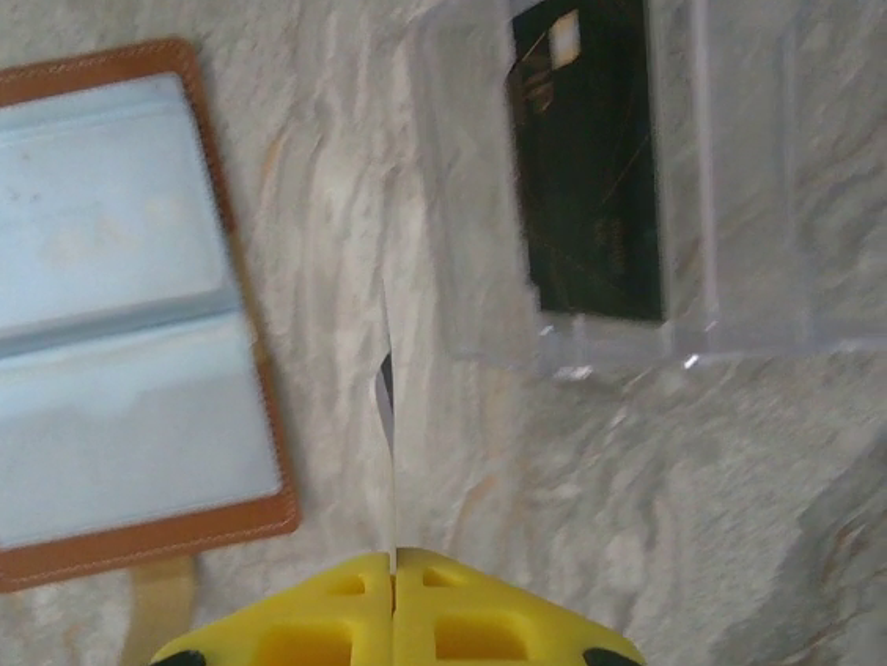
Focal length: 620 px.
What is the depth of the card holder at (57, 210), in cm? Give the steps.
Physical size ≈ 15.6 cm
Opposite edges: (22, 68), (142, 561)
Size in pixels = √((142 - 22)² + (561 - 68)²) = 507 px
Distance = focal length × physical size / size in pixels = 620 × 15.6 / 507 = 19.1 cm
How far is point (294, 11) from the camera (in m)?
0.184
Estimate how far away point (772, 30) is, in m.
0.190
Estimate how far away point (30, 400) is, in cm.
19.1
